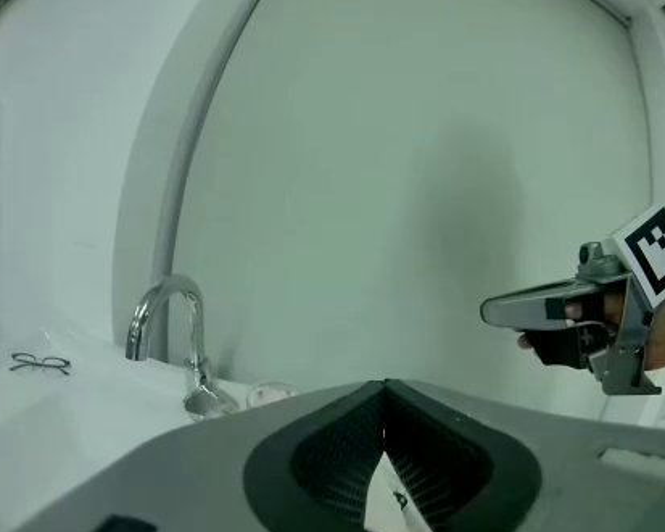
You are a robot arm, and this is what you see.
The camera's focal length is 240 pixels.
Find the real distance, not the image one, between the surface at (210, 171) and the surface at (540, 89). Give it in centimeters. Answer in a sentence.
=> The real-world distance between the surface at (210, 171) and the surface at (540, 89) is approximately 92.8 cm.
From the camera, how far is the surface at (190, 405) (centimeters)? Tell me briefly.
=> The surface at (190, 405) sits 27.6 cm from the camera.
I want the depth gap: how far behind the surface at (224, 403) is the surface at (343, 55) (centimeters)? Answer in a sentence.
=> Relative to the camera, the surface at (343, 55) is deeper than the surface at (224, 403) by 17.2 cm.
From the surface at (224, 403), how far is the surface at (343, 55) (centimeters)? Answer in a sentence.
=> Between the surface at (224, 403) and the surface at (343, 55), the distance is 76.4 cm.
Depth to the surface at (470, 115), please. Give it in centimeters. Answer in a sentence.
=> In this image, the depth of the surface at (470, 115) is roughly 47.2 cm.
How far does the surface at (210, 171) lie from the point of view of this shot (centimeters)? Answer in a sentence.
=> The surface at (210, 171) has a depth from the camera of 55.8 cm.
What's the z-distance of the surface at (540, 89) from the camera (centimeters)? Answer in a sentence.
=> Seen from the camera, the surface at (540, 89) lies at a depth of 43.4 cm.
